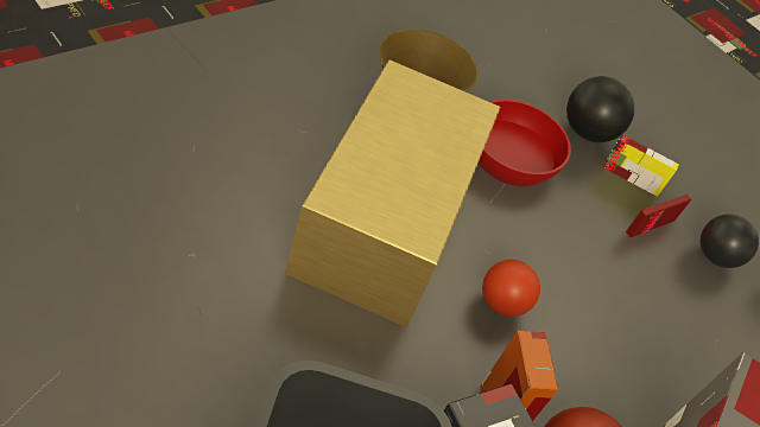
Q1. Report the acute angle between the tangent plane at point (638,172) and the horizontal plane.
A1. 90 deg

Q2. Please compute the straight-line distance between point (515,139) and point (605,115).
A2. 7.5 cm

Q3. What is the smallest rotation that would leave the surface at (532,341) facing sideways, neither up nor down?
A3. 90 deg

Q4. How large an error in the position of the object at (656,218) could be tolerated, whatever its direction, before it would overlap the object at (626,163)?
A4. 2.1 cm

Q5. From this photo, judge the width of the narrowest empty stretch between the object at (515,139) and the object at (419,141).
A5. 0.5 cm

